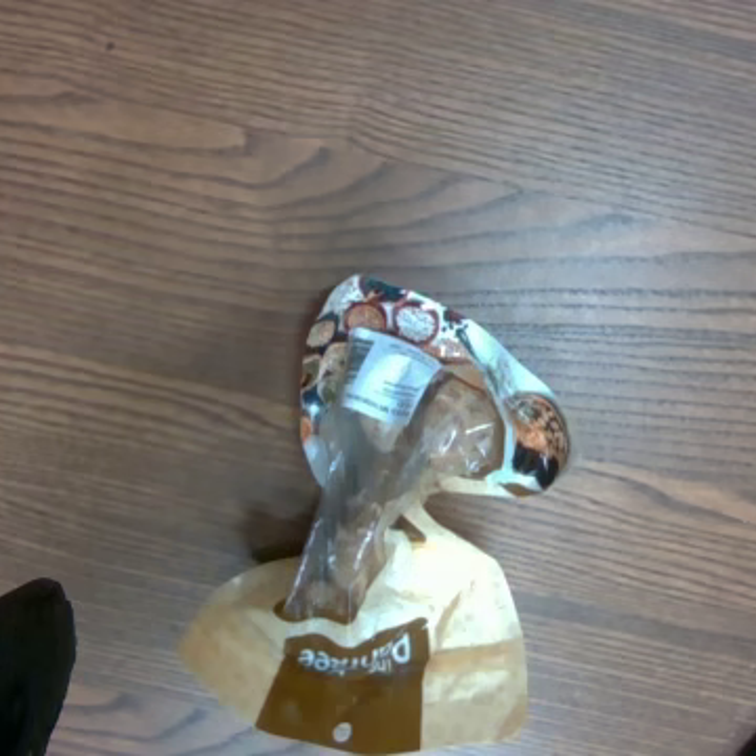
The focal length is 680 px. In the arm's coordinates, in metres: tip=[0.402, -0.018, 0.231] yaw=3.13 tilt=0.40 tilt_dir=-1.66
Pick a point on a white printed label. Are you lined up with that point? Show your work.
White printed label: pixel (389, 374)
Going straight down, the gripper lands at: (406, 435)
Gap right in the image ~ -0.007 m
Gap up in the image ~ 0.024 m
Image right, in the arm's axes = (cos(yaw), sin(yaw)) = (cos(3.13), sin(3.13)) = (-1.000, 0.012)
Image up, in the arm's axes = (-sin(yaw), cos(yaw)) = (-0.012, -1.000)
Move = gap right * image right + gap up * image up = -0.007 * (-1.000, 0.012) + 0.024 * (-0.012, -1.000) = (0.007, -0.024) m
Goal = tip + move = (0.402, -0.018) + (0.007, -0.024) = (0.409, -0.042) m
Distance to move = sqrt(0.007**2 + (-0.024)**2) = 0.025 m
Lined up (within 0.02 m)? 0.025 >= 0.02, so no
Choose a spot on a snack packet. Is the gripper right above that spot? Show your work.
Snack packet: pixel (351, 643)
Going straight down, the gripper lands at: (406, 435)
Gap right in the image ~ -0.023 m
Gap up in the image ~ -0.089 m
Image right, in the arm's axes = (cos(yaw), sin(yaw)) = (cos(3.13), sin(3.13)) = (-1.000, 0.012)
Image up, in the arm's axes = (-sin(yaw), cos(yaw)) = (-0.012, -1.000)
Move = gap right * image right + gap up * image up = -0.023 * (-1.000, 0.012) + (-0.089) * (-0.012, -1.000) = (0.024, 0.089) m
Goal = tip + move = (0.402, -0.018) + (0.024, 0.089) = (0.426, 0.071) m
Distance to move = sqrt(0.024**2 + 0.089**2) = 0.092 m
Lined up (within 0.02 m)? 0.092 >= 0.02, so no
